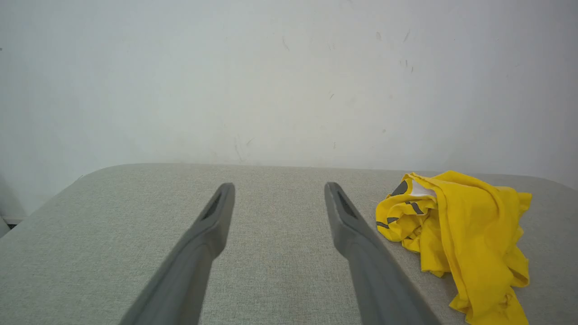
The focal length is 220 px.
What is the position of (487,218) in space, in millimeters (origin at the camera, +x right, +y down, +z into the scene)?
(202, 61, 214)

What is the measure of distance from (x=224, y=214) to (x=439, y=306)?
23.6cm

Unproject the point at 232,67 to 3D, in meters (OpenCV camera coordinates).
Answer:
(-0.121, -0.201, 0.495)

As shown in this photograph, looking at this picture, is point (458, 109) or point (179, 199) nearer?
point (179, 199)

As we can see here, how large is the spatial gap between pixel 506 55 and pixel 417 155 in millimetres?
307

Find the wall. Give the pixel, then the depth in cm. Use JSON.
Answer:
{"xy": [271, 81], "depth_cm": 51.2}

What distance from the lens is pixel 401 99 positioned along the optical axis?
0.538m

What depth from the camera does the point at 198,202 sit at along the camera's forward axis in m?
0.330

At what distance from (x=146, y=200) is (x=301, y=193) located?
236 mm

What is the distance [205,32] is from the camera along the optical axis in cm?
45.8

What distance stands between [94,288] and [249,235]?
0.525 ft

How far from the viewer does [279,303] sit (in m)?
0.200

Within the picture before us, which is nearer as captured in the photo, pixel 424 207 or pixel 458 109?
pixel 424 207

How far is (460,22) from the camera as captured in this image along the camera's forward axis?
1.490 ft

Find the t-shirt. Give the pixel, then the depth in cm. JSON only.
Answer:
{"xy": [460, 225], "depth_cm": 20.9}

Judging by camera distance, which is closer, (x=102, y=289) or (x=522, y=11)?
(x=102, y=289)

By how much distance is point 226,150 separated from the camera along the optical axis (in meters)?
0.600

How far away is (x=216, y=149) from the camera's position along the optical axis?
0.597 metres

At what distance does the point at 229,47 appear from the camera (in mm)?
474
